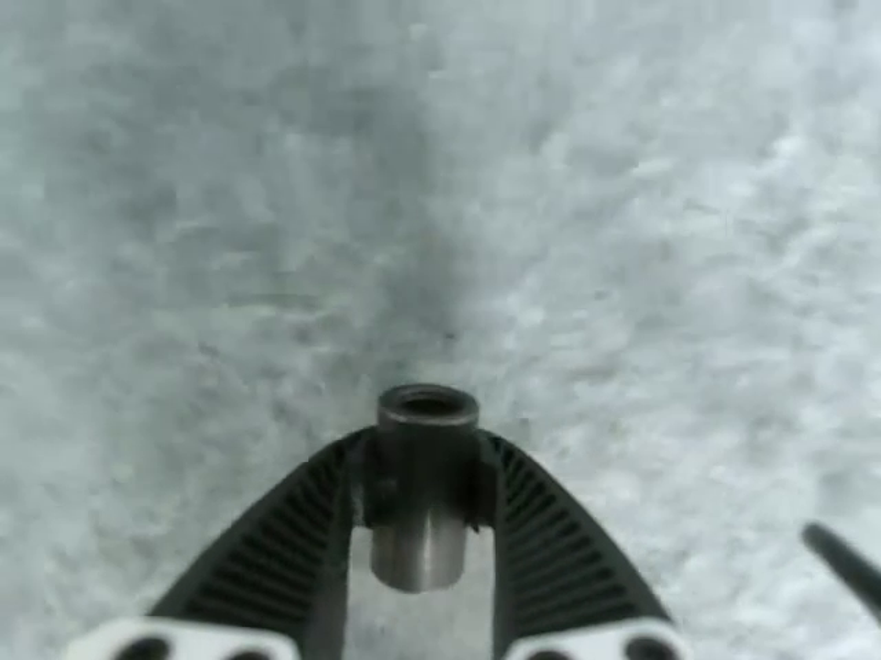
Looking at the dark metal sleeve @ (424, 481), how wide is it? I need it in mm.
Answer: 16 mm
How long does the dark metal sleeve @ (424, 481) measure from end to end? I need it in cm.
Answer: 4 cm
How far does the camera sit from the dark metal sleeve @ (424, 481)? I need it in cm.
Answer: 11 cm
